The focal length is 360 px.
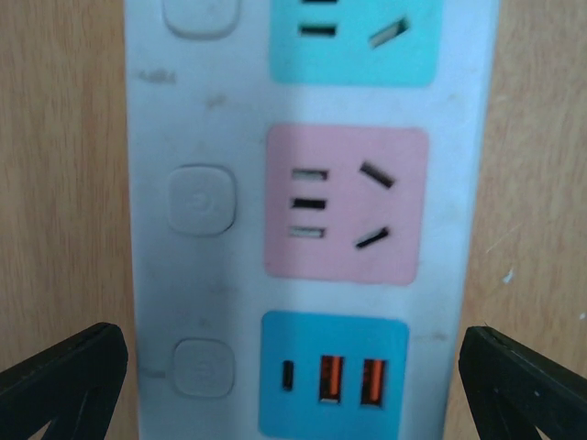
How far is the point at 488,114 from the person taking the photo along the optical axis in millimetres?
99

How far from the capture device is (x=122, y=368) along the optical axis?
94 mm

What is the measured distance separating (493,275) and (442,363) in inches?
1.62

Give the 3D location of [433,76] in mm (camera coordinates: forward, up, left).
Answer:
(70, 28, -28)

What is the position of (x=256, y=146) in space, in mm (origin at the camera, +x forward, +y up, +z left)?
(75, 15, 7)

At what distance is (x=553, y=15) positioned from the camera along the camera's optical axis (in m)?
0.094

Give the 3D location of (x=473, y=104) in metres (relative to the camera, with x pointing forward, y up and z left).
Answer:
(0.071, 0.022, -0.036)

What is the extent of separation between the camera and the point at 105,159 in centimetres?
11.2

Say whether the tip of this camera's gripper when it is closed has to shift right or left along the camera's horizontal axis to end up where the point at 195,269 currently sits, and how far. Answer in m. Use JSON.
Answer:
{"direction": "left", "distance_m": 0.022}

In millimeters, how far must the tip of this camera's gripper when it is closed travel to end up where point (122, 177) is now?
73

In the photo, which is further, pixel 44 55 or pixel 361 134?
pixel 44 55

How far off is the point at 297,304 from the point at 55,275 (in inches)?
3.56

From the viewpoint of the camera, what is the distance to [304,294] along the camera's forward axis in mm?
80

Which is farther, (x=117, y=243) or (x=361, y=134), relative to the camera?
(x=117, y=243)

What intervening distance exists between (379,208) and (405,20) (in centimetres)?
3.7

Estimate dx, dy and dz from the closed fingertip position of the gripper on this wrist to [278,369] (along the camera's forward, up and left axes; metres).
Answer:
(-0.013, -0.001, 0.003)

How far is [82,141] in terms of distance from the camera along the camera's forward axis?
0.111m

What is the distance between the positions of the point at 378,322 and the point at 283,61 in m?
0.059

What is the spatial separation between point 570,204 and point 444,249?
0.055 meters

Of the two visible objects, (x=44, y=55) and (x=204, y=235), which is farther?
(x=44, y=55)

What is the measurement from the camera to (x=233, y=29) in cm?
7.2

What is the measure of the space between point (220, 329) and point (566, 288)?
10.1 cm

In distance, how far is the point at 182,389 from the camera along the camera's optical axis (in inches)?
3.38

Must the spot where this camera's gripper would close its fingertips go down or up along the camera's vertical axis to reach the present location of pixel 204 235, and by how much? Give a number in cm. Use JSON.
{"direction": "up", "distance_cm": 3.0}

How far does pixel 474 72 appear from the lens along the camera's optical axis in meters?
0.070
